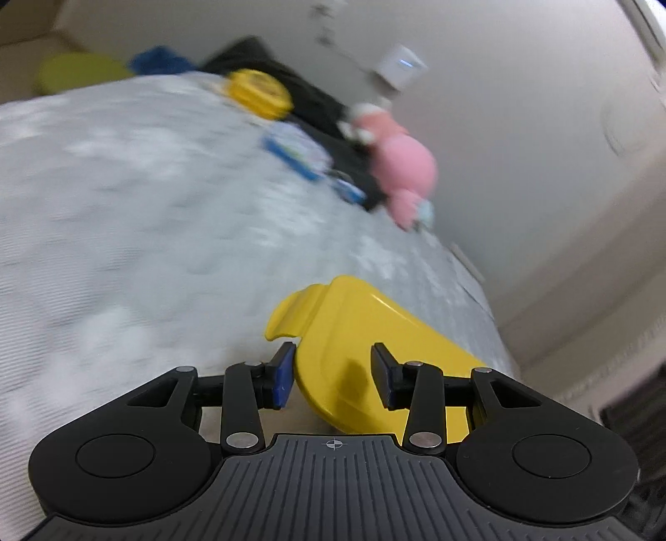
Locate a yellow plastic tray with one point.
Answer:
[353, 336]

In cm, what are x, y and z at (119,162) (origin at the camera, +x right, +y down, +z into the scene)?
(-26.1, -13.5, 29.4)

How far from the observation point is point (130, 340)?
0.692 feet

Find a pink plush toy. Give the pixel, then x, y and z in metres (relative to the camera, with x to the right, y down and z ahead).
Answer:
[399,166], at (0.203, -0.336, 0.921)

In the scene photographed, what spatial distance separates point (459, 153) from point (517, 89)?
1.312 ft

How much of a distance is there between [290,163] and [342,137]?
13.10 inches

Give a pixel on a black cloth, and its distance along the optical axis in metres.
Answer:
(300, 96), 0.781 metres

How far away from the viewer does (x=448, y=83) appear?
0.999m

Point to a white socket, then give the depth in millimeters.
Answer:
[401, 66], 975 millimeters

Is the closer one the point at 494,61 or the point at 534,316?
the point at 494,61

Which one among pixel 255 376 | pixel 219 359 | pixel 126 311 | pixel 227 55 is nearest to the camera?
pixel 255 376

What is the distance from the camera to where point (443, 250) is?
4.032 feet

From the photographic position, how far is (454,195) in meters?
1.258

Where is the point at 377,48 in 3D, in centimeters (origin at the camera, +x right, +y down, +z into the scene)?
(16.5, -86.5, 95.9)

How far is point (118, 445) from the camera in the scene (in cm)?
4.9

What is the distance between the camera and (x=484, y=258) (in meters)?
1.401

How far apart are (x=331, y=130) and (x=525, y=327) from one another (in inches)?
59.98

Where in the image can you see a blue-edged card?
[300,150]

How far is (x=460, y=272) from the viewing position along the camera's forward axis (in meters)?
1.232

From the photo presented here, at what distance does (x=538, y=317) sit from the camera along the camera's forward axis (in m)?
1.503

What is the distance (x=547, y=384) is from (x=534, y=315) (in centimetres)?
45.4

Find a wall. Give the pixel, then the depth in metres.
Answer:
(520,125), 1.025 metres
